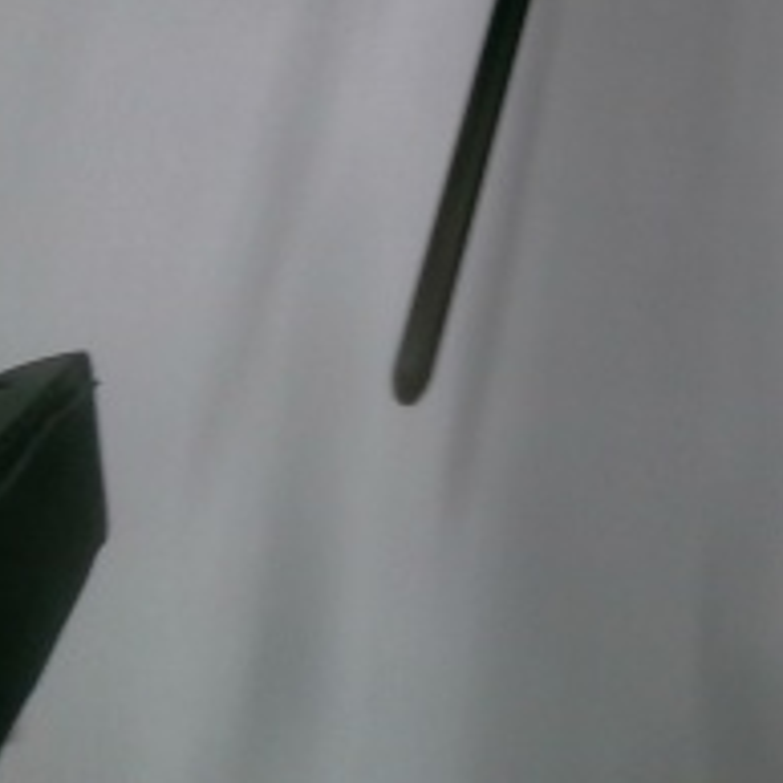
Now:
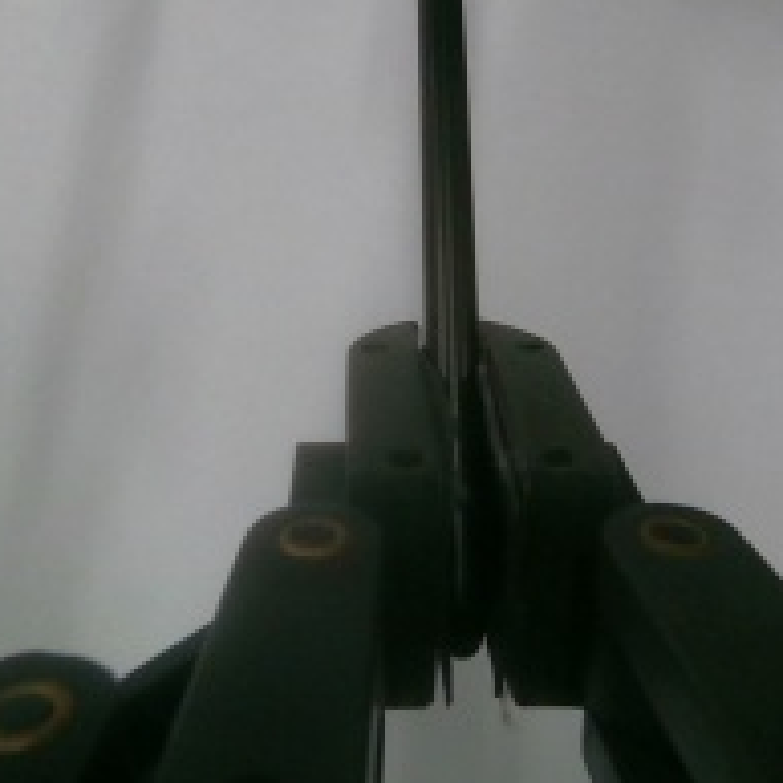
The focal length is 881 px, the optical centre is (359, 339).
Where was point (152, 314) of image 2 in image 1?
[158, 410]
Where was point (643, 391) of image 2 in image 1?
[674, 429]
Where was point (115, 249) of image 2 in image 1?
[115, 346]
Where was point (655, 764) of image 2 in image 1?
on the gripper
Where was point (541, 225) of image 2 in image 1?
[556, 257]
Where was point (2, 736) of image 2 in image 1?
on the gripper
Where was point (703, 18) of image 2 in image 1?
out of view
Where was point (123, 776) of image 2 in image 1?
on the gripper
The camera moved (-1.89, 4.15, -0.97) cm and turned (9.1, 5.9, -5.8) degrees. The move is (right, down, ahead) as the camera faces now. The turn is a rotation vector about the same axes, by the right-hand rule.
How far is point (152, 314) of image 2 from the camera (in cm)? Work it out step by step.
In image 1: (158, 410)
Lens distortion: small
With the camera's turn undone = (158, 410) rotated by (-9.1, -5.9, 5.8) degrees = (40, 531)
Parallax in y = 531 - 314 = 217 px
Pixels from centre = 531 - 339 = 192 px
Depth = (focal length * move down - pixels from centre * move ahead) / parallax = (881 * 4.15 - 192 * (-0.97)) / 217 = (3656.15 - (-186.24)) / 217 = 3842.39 / 217 = 17.7 cm
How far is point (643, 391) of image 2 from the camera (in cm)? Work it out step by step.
In image 1: (674, 429)
Lens distortion: small
With the camera's turn undone = (674, 429) rotated by (-9.1, -5.9, 5.8) degrees = (566, 596)
Parallax in y = 596 - 391 = 205 px
Pixels from centre = 596 - 339 = 257 px
Depth = (focal length * move down - pixels from centre * move ahead) / parallax = (881 * 4.15 - 257 * (-0.97)) / 205 = (3656.15 - (-249.29)) / 205 = 3905.44 / 205 = 19.1 cm
